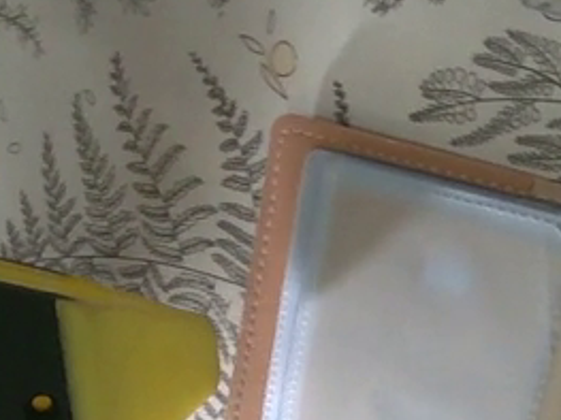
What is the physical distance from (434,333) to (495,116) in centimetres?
4.0

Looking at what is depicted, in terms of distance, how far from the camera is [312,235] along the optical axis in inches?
6.43

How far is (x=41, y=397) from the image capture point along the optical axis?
0.139 m

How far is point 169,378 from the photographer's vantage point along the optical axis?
0.154 m

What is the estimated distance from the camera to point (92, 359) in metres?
0.139

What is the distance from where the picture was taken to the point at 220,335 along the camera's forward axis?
19.9 centimetres

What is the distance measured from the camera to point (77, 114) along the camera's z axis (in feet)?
0.762

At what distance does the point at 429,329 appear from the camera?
14.3 cm

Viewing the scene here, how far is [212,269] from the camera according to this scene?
20.0 centimetres

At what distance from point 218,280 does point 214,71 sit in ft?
0.156

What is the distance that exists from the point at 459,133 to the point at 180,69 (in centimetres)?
7.7

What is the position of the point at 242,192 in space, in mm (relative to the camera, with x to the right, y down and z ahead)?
(-8, -3, 192)

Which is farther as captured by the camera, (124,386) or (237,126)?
(237,126)

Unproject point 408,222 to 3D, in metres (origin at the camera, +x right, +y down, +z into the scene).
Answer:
(0.023, 0.002, 0.146)

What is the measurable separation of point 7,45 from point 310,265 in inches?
5.31

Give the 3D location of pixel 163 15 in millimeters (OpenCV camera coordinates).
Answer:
(-27, -45, 207)

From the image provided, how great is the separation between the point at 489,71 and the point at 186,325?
7.3 centimetres

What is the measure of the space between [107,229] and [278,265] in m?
0.069

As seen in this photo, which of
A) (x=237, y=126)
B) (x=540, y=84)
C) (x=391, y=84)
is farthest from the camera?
(x=237, y=126)

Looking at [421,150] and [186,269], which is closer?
[421,150]

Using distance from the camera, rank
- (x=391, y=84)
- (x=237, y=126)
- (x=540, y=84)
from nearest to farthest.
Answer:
(x=540, y=84) < (x=391, y=84) < (x=237, y=126)

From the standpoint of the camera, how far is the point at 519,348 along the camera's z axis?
13.2 centimetres

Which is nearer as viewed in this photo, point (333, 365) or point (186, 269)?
point (333, 365)
